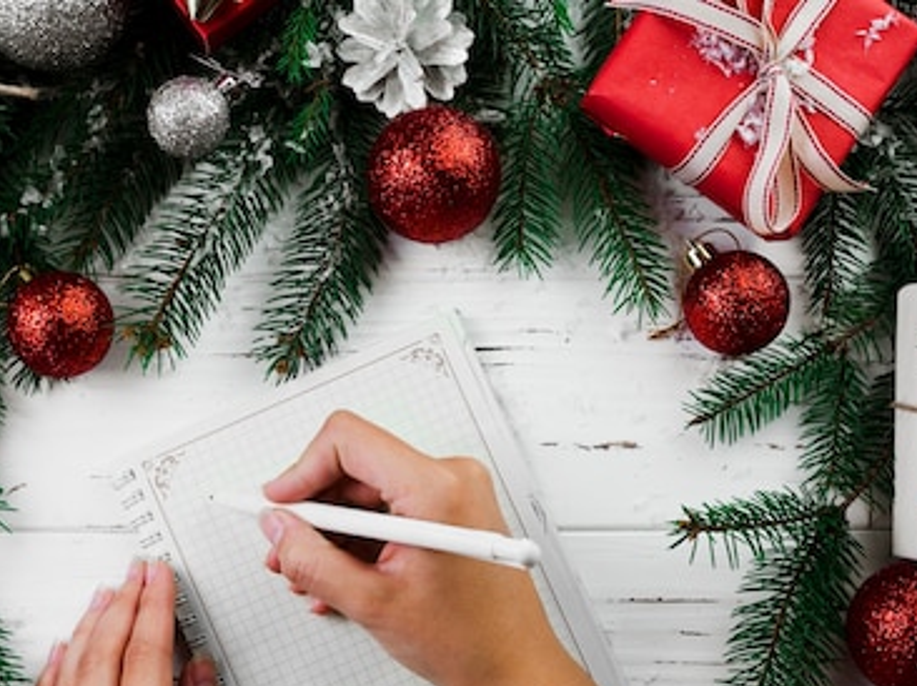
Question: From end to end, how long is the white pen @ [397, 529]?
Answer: Based on the photo, the length of the white pen @ [397, 529] is estimated at 121 mm.

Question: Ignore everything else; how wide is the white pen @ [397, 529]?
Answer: To fit around the white pen @ [397, 529], the fingers should spread 9 mm.

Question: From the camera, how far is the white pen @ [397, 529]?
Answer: The scene depth at the white pen @ [397, 529] is 645 mm.

